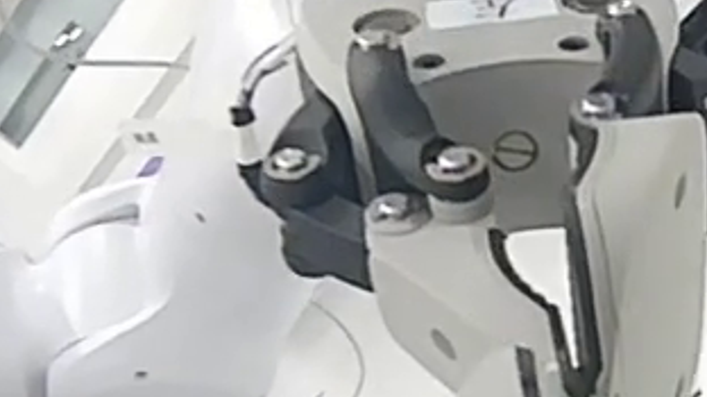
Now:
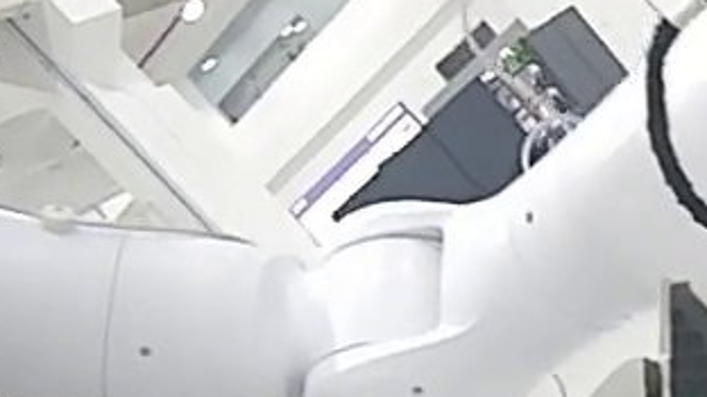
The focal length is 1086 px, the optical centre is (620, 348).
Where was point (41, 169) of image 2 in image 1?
out of view
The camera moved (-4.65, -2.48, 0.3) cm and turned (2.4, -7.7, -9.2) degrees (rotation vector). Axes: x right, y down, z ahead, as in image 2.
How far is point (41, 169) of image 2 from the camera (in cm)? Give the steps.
Match in image 1: out of view, so can't triangulate
Depth ≈ 562.6 cm
